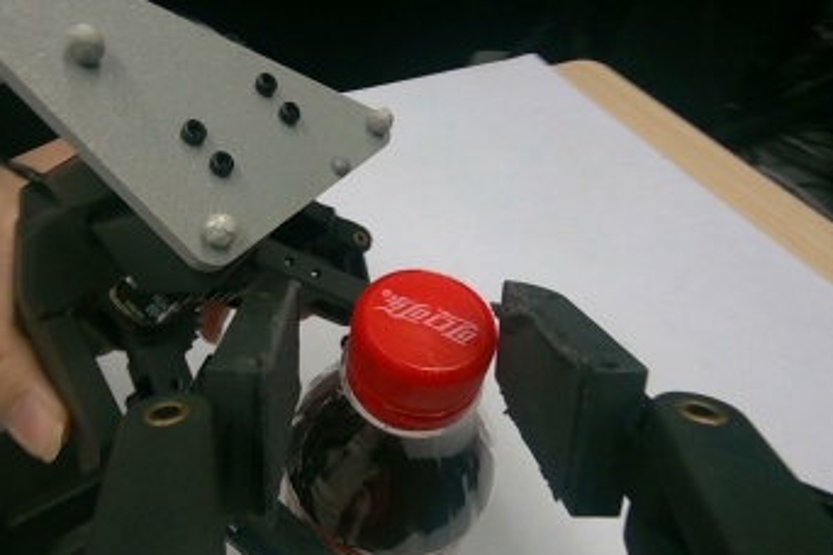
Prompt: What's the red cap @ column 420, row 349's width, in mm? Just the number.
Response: 28

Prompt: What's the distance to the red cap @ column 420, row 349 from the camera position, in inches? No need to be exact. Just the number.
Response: 4

